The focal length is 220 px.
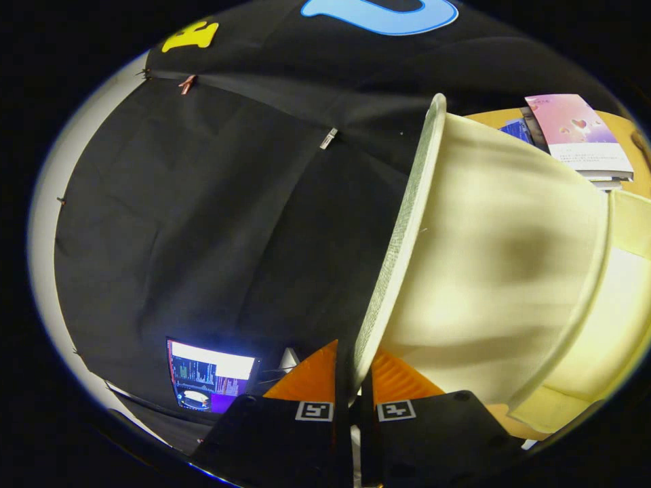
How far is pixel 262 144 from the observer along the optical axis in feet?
2.322

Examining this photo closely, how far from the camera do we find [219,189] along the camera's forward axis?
68.0cm

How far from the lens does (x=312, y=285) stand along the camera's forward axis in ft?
2.724

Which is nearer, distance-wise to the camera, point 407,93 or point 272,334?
point 407,93

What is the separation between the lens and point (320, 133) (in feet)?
2.533

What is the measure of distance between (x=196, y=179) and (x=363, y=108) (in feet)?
2.108

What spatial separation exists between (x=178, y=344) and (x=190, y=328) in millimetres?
97

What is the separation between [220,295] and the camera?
0.713 metres

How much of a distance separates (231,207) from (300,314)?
51.6 centimetres

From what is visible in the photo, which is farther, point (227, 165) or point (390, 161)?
point (390, 161)

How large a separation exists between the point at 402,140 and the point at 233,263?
32.14 inches

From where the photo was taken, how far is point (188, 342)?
65.1cm

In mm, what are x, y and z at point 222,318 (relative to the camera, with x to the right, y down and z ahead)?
(-389, 307, 719)

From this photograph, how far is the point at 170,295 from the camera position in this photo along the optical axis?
2.087ft

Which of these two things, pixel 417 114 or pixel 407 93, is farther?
pixel 417 114

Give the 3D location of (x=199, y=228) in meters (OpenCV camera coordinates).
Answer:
(-0.430, -0.062, 0.670)

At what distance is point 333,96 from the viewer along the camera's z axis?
2.051ft
